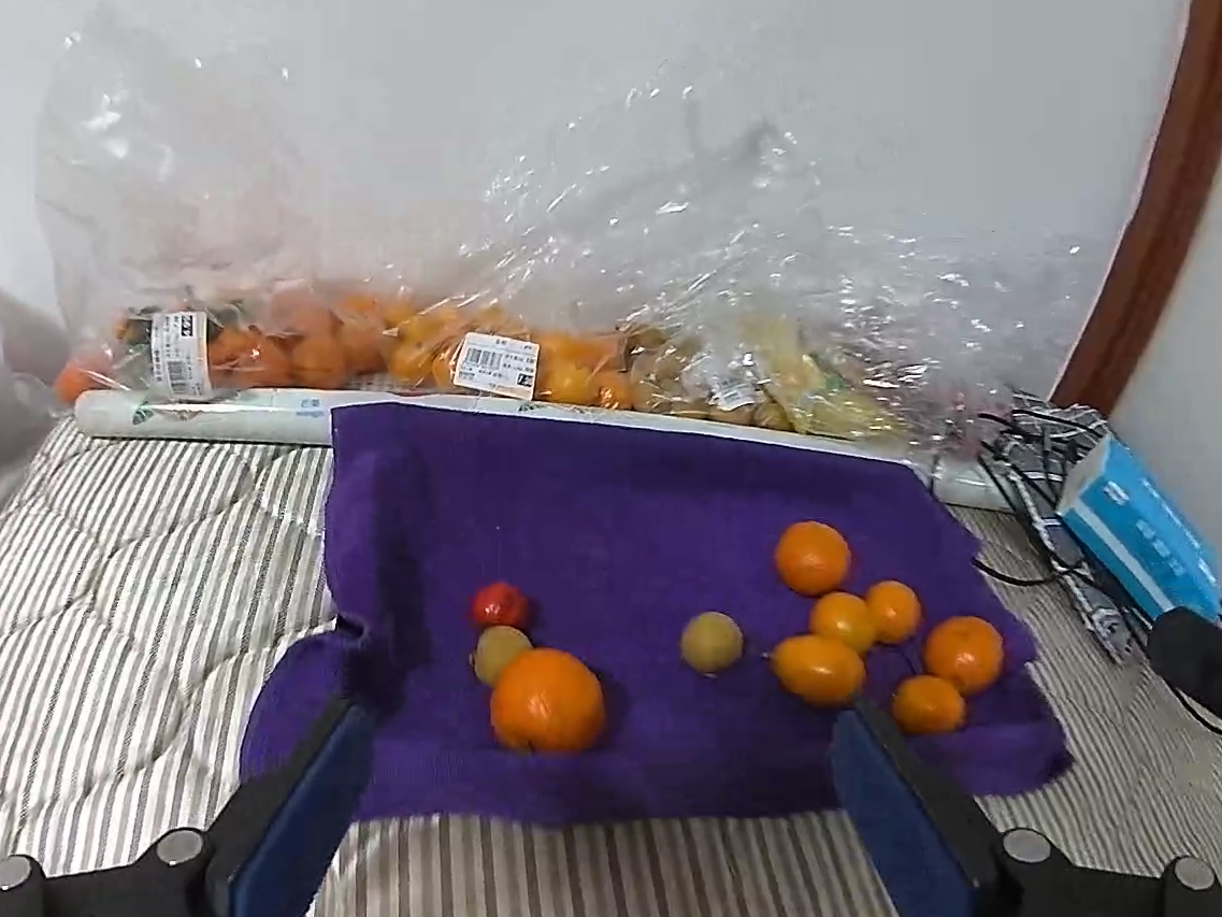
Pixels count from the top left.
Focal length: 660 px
- On screen, must the purple towel seen at (622, 530) move down or up to reach the orange seen at (545, 705)?
(A) up (B) down
- B
- Is the orange seen at (545, 705) narrow enough to fit between fingers that open to 0.082 m?
(A) Yes (B) No
- A
- If the gripper picked up the purple towel seen at (622, 530), would it bring it closer to the camera or farther from the camera to place it at the orange seen at (545, 705)?
(A) closer (B) farther
- A
- Going from the small red fruit seen at (497, 603) to the orange seen at (545, 705), what are the camera-frame left/right, up/down and forward/back distances?
(A) left 0.02 m, down 0.03 m, back 0.05 m (B) right 0.02 m, down 0.03 m, back 0.05 m (C) right 0.02 m, up 0.03 m, back 0.05 m (D) left 0.02 m, up 0.03 m, back 0.05 m
- B
